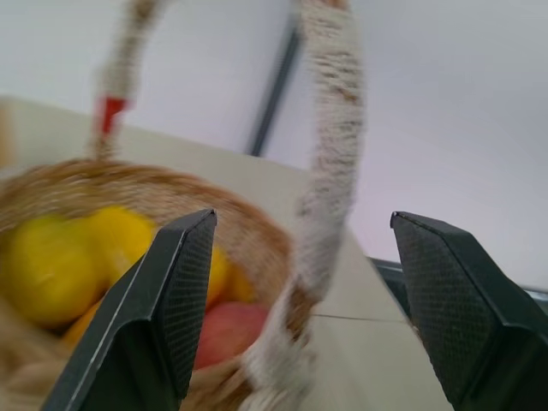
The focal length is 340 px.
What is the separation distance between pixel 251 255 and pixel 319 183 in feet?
0.600

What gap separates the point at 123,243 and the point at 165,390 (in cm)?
18.9

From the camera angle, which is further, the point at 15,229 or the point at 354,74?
the point at 15,229

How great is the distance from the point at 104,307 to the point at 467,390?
7.1 centimetres

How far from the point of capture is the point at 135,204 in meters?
0.278

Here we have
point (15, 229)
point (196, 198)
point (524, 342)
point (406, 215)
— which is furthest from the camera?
point (196, 198)

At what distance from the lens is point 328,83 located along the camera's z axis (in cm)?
10.8

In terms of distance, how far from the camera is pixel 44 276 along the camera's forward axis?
0.193 meters

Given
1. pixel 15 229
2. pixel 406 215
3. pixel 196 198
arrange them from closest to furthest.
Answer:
pixel 406 215, pixel 15 229, pixel 196 198

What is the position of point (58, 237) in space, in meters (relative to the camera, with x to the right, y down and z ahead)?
(-0.133, 0.020, 0.211)

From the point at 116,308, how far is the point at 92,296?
17.2 cm

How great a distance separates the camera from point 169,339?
6.4 cm

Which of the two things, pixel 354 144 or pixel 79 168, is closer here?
pixel 354 144

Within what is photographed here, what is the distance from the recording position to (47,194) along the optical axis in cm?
24.3

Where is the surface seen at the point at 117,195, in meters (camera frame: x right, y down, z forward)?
(-0.123, -0.008, 0.273)

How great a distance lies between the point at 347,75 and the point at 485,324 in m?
0.079

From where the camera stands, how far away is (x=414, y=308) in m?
0.089

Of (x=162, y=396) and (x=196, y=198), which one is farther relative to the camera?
(x=196, y=198)

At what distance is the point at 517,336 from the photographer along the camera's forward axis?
0.183ft

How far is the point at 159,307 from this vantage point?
6.1cm

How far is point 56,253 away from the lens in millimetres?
203

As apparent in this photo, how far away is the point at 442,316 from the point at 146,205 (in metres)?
0.251

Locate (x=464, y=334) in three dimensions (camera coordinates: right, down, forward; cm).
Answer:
(3.8, 2.5, 6.6)
